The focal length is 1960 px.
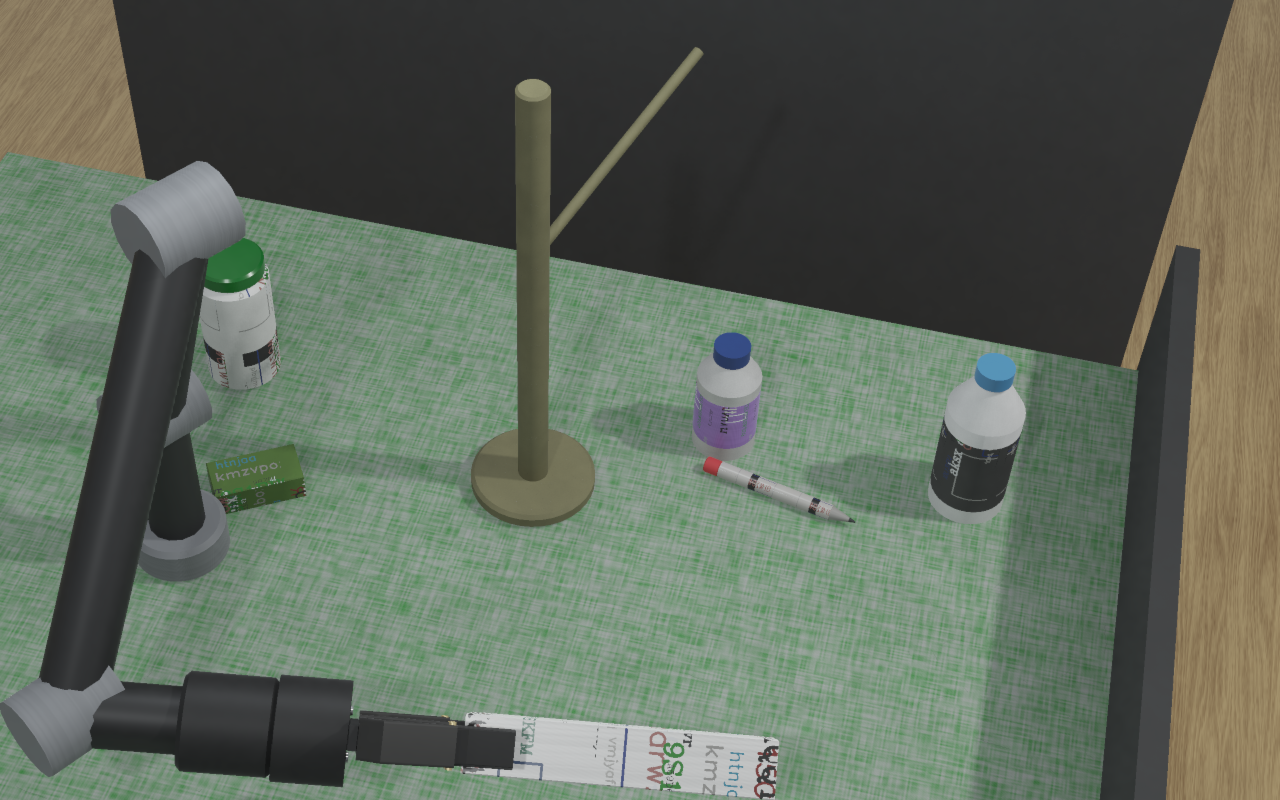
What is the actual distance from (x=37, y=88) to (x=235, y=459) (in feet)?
6.427

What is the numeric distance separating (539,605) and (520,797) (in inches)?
6.81

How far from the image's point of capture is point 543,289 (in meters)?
1.438

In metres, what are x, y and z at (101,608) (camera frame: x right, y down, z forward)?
(-0.333, 0.129, 1.209)

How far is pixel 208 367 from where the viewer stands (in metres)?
1.669

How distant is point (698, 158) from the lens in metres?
2.016

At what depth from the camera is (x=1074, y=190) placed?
193.1cm

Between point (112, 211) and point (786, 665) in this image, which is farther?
point (786, 665)

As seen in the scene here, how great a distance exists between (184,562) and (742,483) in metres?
0.449

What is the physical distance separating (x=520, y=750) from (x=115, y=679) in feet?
0.846

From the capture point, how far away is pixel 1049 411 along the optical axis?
168.6 centimetres

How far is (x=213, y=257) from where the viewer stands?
158.9cm

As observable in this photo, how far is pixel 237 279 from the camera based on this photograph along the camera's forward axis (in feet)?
5.162

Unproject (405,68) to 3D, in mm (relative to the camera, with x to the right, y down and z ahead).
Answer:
(-243, -343, 2024)

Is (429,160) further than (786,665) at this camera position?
Yes

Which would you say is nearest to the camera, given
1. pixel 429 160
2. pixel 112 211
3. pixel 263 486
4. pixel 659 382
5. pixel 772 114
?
pixel 112 211

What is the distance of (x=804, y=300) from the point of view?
212.0 centimetres

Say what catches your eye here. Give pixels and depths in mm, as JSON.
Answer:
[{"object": "box", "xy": [257, 478], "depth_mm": 1566}, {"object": "jar", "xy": [239, 318], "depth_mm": 1599}]
